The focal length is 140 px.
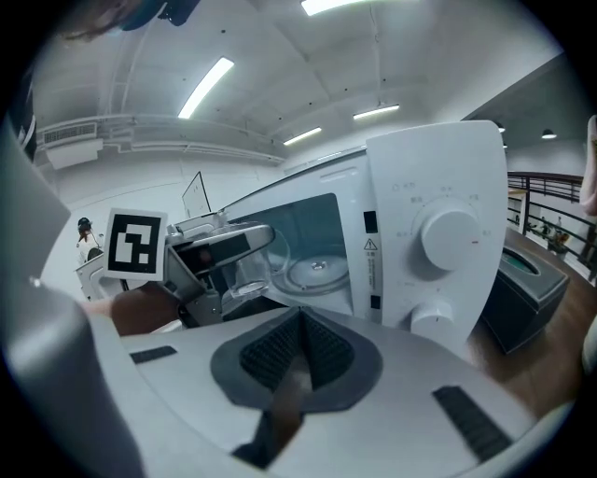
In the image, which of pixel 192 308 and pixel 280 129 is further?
pixel 280 129

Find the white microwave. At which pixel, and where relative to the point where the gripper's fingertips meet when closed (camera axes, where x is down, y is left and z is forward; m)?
(410, 224), offset (-0.063, -0.083, -0.023)

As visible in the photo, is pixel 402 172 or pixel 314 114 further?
pixel 314 114

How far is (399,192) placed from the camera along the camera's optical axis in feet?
0.271

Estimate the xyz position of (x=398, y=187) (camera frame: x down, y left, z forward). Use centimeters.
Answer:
(-3.5, -6.6, 8.2)

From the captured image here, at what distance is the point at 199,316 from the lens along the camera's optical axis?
4.74 inches

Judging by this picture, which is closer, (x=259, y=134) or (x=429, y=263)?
(x=429, y=263)

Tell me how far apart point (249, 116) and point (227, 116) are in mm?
663

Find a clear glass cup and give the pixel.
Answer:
(243, 267)

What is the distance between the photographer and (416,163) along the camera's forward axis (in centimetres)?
6.9

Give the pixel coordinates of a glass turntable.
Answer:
(317, 273)

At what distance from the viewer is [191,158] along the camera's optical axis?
2.600 metres

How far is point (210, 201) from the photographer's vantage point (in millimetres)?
3090

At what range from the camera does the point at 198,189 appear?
165.2 cm

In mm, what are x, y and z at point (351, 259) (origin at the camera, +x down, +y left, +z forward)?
(24, -58, 159)

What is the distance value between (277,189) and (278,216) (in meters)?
0.294

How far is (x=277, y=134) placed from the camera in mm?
4455

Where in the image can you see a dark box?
(526, 280)

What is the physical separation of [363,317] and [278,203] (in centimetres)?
20.6

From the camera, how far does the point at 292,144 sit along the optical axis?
5027 mm

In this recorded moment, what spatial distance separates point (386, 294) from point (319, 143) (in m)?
5.812
